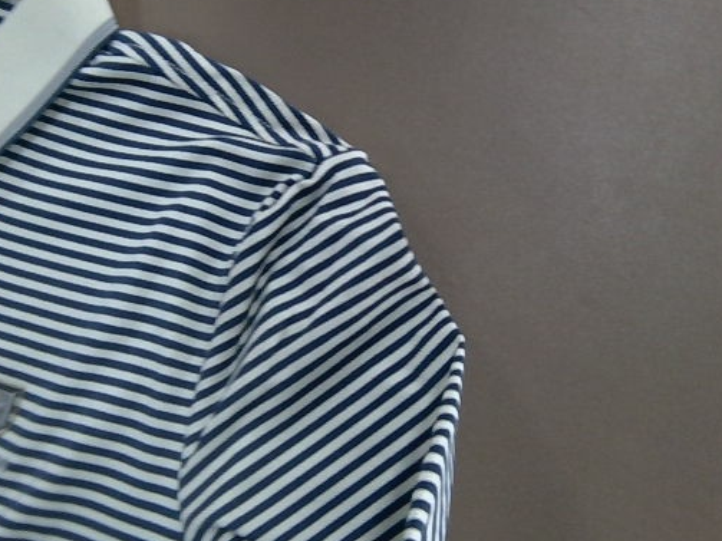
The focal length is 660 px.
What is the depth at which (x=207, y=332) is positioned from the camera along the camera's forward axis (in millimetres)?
242

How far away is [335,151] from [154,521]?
0.144 meters

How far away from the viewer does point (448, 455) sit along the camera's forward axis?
0.198m

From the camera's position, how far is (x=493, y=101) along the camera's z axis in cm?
25.3

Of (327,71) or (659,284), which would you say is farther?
(327,71)

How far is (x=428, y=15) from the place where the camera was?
26.3 cm

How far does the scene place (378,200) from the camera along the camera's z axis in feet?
0.775

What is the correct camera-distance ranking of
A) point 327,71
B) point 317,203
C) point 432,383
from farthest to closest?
point 327,71, point 317,203, point 432,383

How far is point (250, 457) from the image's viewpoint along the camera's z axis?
22.0 cm

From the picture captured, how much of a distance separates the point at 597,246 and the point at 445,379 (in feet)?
0.243

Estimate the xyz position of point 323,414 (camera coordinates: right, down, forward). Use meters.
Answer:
(-0.012, 0.048, 0.220)

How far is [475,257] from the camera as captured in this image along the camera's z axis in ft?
0.789

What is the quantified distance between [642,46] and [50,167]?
23.4cm

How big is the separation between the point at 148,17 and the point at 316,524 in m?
0.213

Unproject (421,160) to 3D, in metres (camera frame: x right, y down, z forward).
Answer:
(0.023, -0.042, 0.251)

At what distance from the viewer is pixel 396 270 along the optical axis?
0.761 feet

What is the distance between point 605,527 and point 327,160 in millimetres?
155

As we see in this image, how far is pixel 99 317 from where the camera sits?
0.244 metres

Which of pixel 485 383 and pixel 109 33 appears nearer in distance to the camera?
pixel 485 383

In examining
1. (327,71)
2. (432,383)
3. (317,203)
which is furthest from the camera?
(327,71)

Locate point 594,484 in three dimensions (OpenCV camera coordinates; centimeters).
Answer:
(7.7, 7.0, 21.9)

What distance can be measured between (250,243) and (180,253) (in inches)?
1.16
